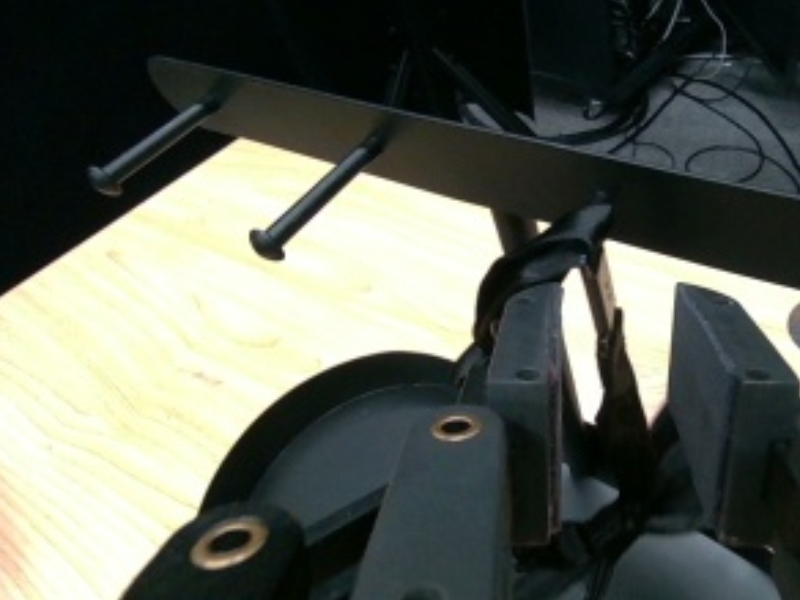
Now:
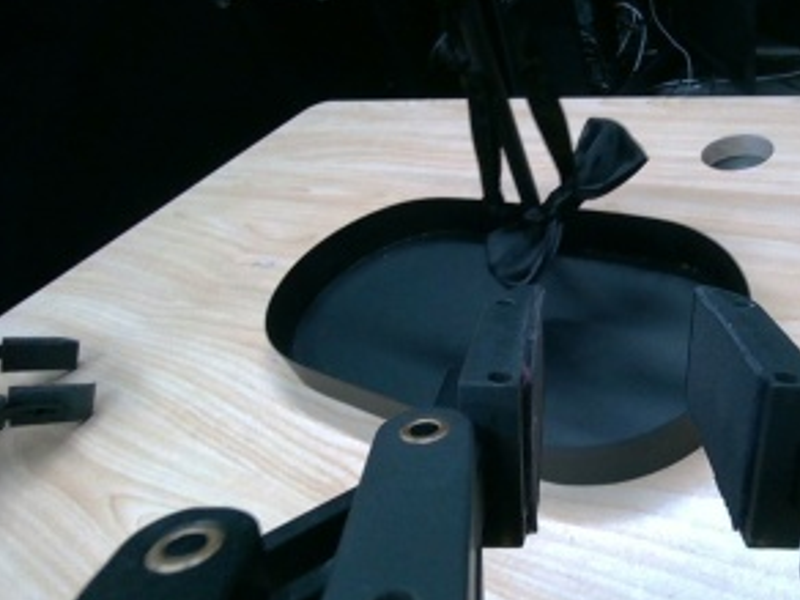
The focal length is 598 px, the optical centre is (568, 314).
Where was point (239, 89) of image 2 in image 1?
[213, 27]
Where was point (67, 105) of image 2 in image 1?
out of view
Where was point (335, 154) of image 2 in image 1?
hidden
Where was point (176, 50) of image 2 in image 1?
out of view
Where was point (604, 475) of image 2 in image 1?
out of view
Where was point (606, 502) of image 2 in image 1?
out of view
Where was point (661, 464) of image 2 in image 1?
out of view
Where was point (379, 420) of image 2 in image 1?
out of view
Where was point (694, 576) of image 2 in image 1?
out of view
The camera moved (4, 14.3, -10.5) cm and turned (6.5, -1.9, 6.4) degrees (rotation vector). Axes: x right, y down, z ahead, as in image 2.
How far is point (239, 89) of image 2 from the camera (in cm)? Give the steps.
In image 1: (213, 27)
Lens distortion: small
Corrected for the turn = (213, 27) rotated by (-6.5, 1.9, -6.4) degrees = (229, 148)
Disparity in y = 148 − 89 = 59 px
Pixels from centre = 148 − 314 = -166 px
Depth = (focal length × move down − pixels from centre × move ahead) / disparity = (598 × 14.3 − (-166) × (-10.5)) / 59 = (8551.4 − 1743) / 59 = 6808.4 / 59 = 115.4 cm
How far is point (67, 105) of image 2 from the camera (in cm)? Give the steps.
In image 1: out of view, so can't triangulate
Depth by eye ≈ 87.3 cm
